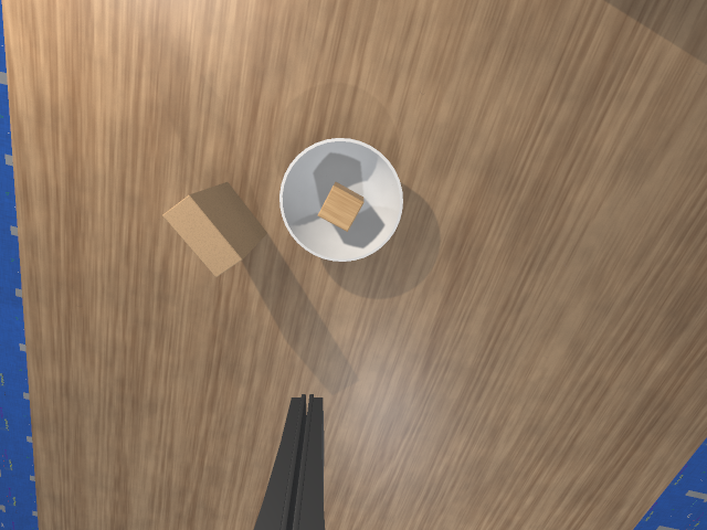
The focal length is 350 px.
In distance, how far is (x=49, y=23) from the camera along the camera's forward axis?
346 mm

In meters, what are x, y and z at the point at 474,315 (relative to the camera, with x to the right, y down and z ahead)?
(0.155, 0.064, 0.450)

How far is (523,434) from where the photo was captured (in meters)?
0.516

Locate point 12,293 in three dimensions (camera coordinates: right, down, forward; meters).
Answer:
(-1.228, 0.101, 1.264)

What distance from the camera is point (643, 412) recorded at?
1.638 ft

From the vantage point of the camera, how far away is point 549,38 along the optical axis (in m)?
0.344

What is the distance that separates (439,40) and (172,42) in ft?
0.869

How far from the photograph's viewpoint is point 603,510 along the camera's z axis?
568 millimetres

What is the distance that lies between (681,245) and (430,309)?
0.990ft

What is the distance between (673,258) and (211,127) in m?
0.555

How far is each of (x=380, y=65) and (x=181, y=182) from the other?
9.87 inches

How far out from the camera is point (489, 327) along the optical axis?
456 millimetres

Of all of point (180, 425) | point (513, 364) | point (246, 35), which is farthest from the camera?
point (180, 425)

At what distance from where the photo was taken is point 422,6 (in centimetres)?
33.7

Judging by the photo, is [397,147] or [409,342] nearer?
[397,147]

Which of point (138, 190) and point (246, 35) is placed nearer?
point (246, 35)

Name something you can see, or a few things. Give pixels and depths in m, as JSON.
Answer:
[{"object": "box", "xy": [217, 226], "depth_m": 0.318}, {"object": "bowl", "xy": [352, 175], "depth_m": 0.388}, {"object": "cube", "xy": [341, 207], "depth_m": 0.364}]

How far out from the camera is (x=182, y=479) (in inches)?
21.95
